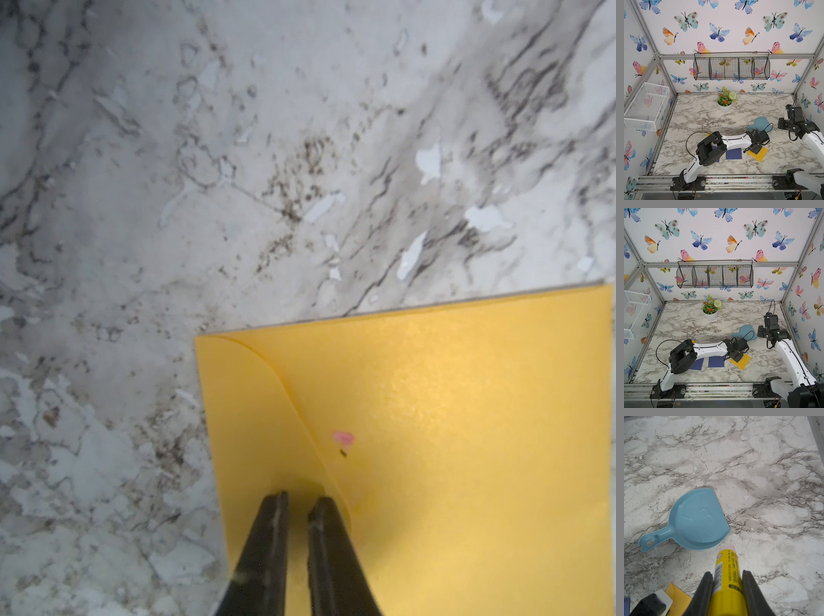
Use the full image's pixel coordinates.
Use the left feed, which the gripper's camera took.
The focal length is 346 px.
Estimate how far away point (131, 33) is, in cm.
8.2
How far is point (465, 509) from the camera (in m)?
0.095
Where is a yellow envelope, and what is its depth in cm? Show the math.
Position in the image: (464, 426)
Endpoints: (211, 451), (608, 450)
Size in the image = √((608 − 211)² + (451 − 450)²) = 397 px
Physical size ≈ 10.8 cm
Distance from the camera = focal length × physical size / size in the image = 346 × 10.8 / 397 = 9.4 cm
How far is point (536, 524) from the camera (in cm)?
9.6
